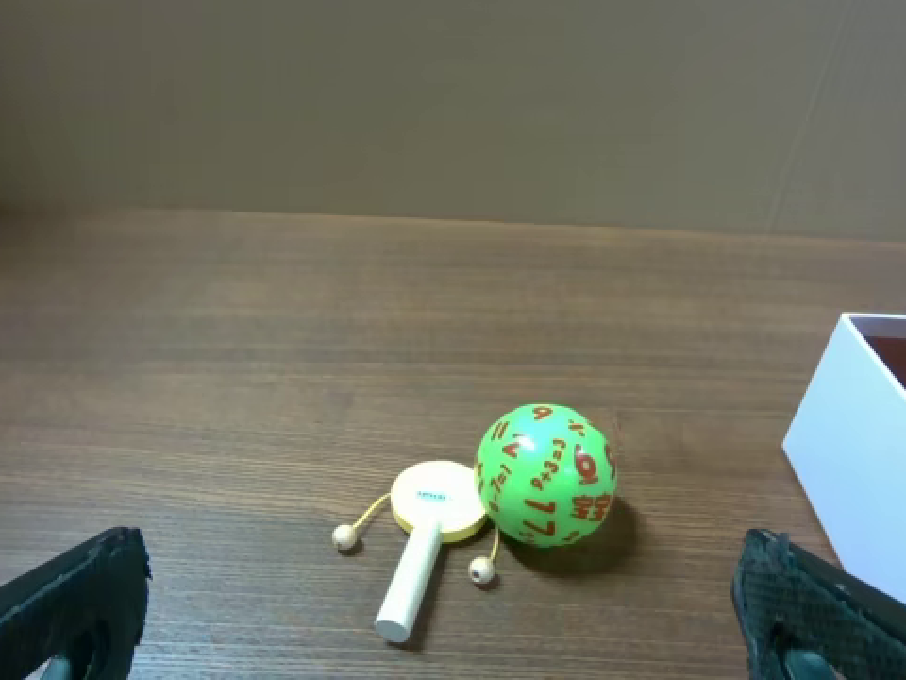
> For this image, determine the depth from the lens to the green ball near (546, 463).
About 26.2 centimeters
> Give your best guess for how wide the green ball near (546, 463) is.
About 6.2 centimeters
